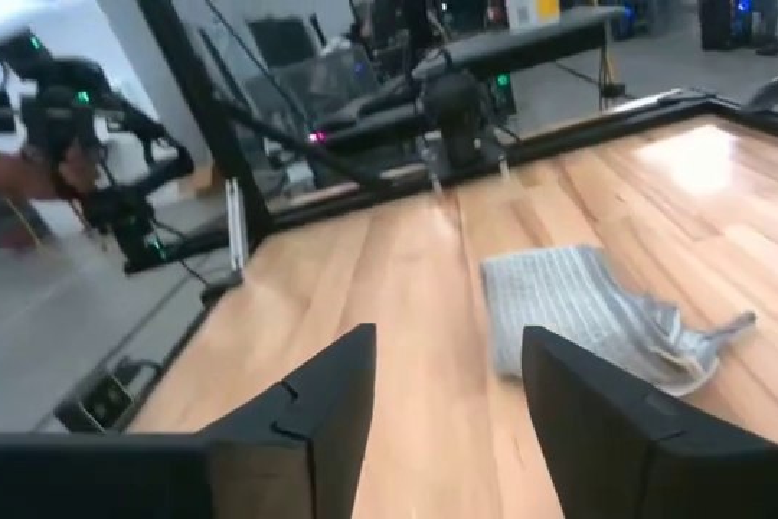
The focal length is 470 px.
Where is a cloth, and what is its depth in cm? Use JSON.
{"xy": [553, 289], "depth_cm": 32.9}
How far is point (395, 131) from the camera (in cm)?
107.0
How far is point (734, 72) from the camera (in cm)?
315.6
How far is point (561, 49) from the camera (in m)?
0.996
